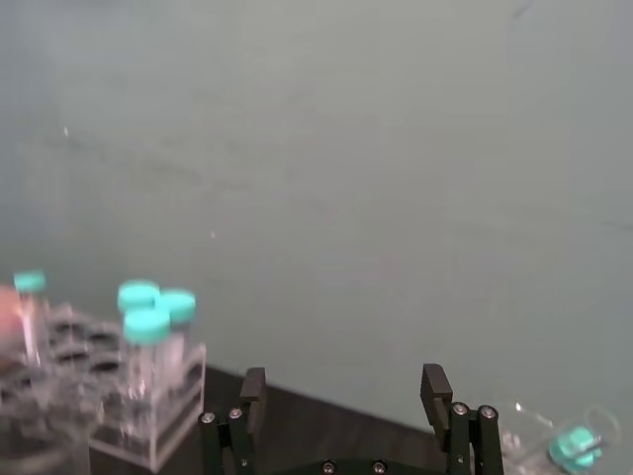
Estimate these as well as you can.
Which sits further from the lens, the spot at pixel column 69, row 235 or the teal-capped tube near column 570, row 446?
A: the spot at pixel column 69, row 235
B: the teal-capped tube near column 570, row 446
A

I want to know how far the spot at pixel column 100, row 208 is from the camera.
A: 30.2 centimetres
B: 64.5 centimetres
B

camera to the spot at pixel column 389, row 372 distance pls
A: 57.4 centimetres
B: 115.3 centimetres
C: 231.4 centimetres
A

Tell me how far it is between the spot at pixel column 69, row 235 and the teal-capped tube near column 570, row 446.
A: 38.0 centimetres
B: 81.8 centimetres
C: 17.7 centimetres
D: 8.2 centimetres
B

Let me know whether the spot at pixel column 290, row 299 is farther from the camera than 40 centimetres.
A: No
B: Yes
B

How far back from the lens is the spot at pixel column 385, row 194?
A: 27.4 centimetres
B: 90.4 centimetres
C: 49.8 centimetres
C

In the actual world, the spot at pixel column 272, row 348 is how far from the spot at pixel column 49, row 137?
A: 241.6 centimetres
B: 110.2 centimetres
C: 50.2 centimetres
C

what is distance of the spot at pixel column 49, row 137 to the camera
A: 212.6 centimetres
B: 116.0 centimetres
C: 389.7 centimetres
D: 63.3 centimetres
D

